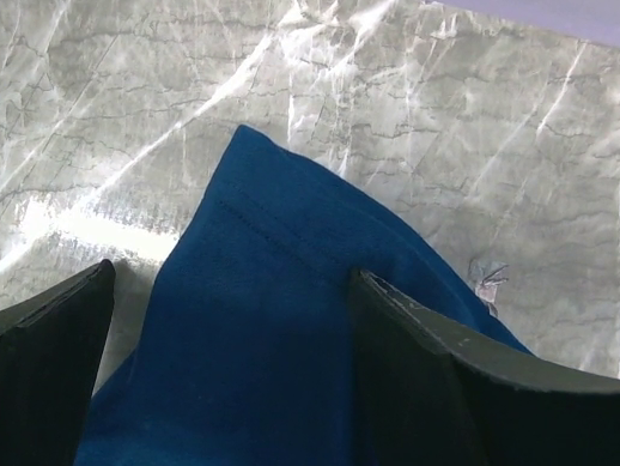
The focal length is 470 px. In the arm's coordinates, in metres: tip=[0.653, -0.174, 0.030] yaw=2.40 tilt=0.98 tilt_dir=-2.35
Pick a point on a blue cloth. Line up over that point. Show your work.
Blue cloth: at (230, 410)
Spot straight below the gripper: (229, 276)
Gap right in the picture ≈ 0.000 m
Gap up in the picture ≈ -0.043 m
Picture right, in the arm's axes = (cos(yaw), sin(yaw)) = (cos(2.40), sin(2.40)) = (-0.737, 0.675)
Picture up, in the arm's axes = (-sin(yaw), cos(yaw)) = (-0.675, -0.737)
Move = gap right × picture right + gap up × picture up = 0.000 × (-0.737, 0.675) + (-0.043) × (-0.675, -0.737) = (0.029, 0.032) m
Goal = tip + move = (0.653, -0.174) + (0.029, 0.032) = (0.682, -0.142) m
Length of the move = √(0.029² + 0.032²) = 0.043 m
Lined up before the move (within 0.02 m)? 0.043 ≥ 0.02, so no
